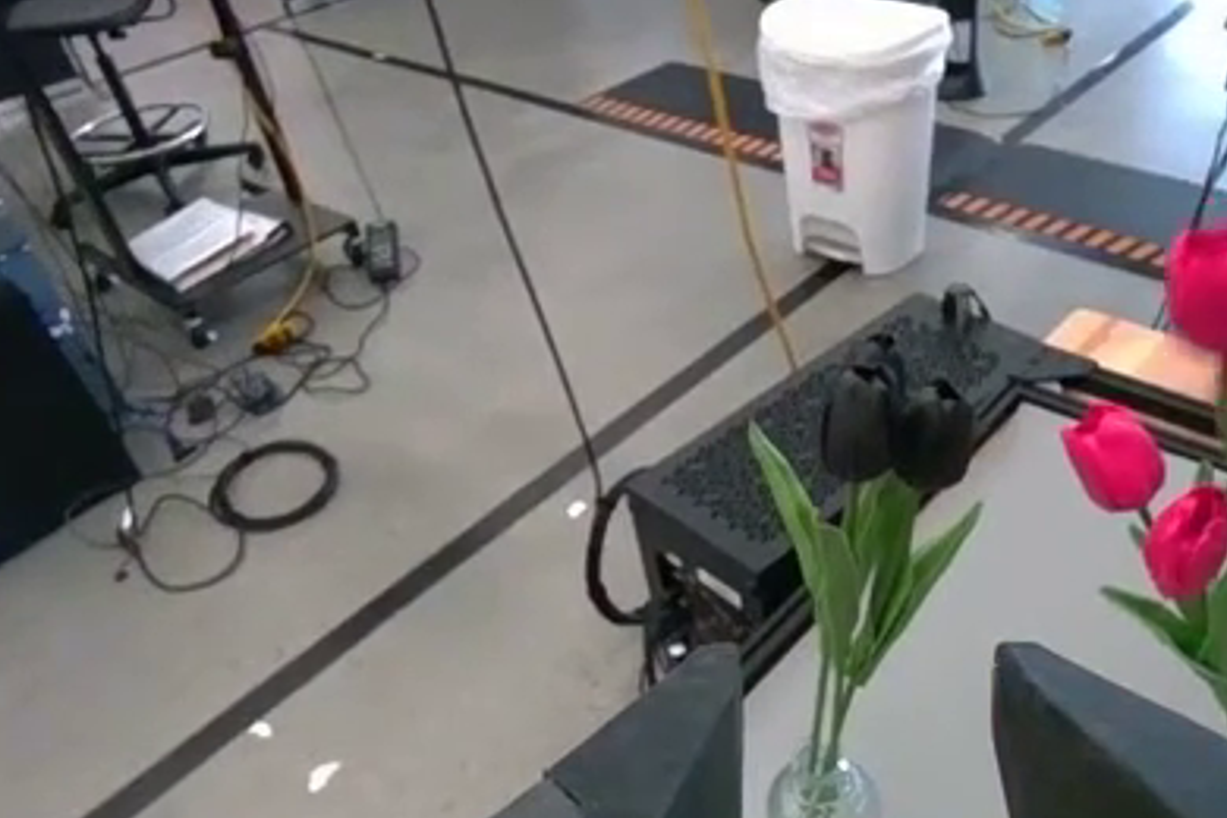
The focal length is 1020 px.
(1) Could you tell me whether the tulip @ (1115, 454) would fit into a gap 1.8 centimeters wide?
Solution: Nope
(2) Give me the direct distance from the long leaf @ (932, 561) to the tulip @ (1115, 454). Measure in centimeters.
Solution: 10.9 centimeters
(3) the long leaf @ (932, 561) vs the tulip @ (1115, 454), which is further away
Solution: The long leaf
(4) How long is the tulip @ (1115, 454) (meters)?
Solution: 0.044 meters
